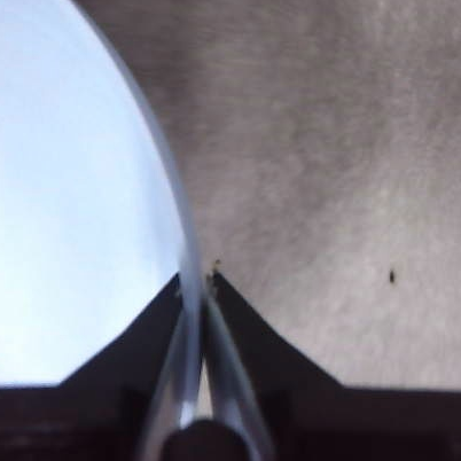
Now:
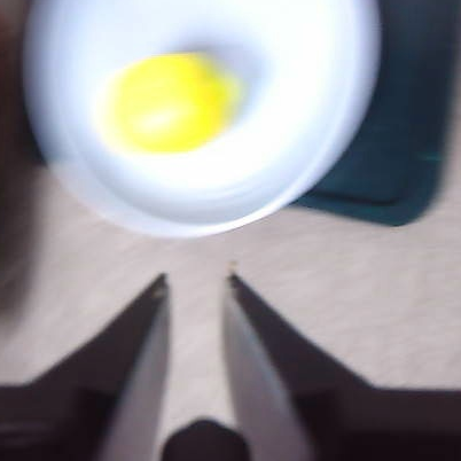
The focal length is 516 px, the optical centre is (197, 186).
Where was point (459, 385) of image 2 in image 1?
[434, 159]
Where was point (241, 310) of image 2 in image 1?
on the gripper
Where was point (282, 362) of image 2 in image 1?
on the gripper
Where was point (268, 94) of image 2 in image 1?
out of view
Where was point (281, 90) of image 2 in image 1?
out of view
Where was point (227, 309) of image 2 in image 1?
on the gripper
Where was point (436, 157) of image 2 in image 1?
out of view
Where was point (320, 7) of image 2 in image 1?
out of view
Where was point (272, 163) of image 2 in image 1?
out of view
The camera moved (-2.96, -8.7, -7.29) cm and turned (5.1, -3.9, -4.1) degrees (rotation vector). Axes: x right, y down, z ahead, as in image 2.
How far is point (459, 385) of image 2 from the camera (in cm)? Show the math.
Match in image 1: (434, 159)
Lens distortion: small
Corrected for the turn = (434, 159) rotated by (-5.1, 3.9, 4.1) degrees = (478, 224)
Shift in y = 224 - 385 = -161 px
Pixels from centre = 224 - 186 = 38 px
Depth = (focal length × move down - pixels from centre × move ahead) / shift = (516 × (-8.7) - 38 × (-7.29)) / (-161) = (-4489.2 - (-277.02)) / (-161) = -4212.18 / (-161) = 26.2 cm
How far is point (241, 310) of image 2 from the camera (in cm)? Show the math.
Match in image 1: it moves with the camera, so can't triangulate
Depth by eye ≈ 10.6 cm
